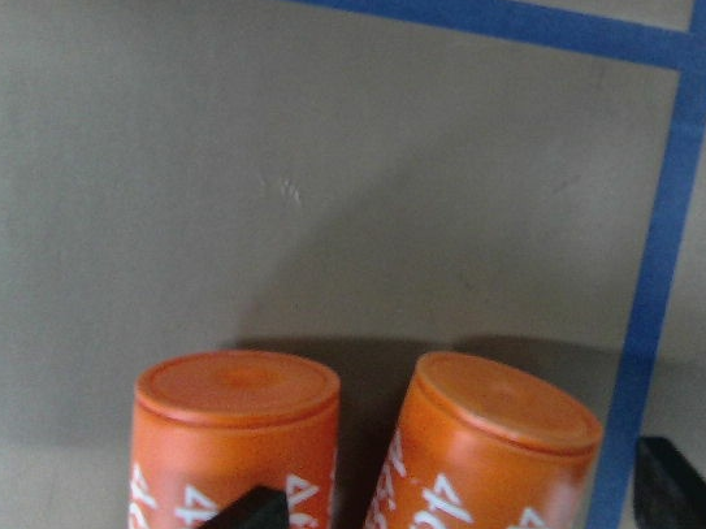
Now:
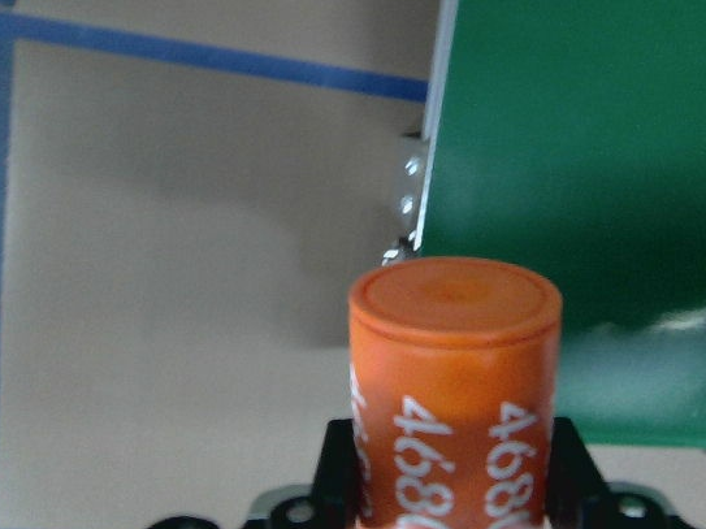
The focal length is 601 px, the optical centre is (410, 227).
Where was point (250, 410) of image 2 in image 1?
out of view
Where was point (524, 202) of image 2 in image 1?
out of view
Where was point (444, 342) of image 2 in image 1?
moved
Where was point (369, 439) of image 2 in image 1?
moved
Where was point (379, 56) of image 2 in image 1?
out of view
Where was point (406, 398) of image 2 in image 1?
moved
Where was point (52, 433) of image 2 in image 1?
out of view
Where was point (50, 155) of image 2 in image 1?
out of view
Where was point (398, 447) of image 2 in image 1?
moved
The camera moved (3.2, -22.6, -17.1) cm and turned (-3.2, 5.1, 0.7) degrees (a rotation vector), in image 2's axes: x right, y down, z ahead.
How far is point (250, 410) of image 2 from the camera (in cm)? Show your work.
Match in image 1: out of view, so can't triangulate
Estimated depth ≈ 30.1 cm
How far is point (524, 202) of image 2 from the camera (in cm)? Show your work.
Match in image 1: out of view, so can't triangulate
Estimated depth ≈ 22.5 cm
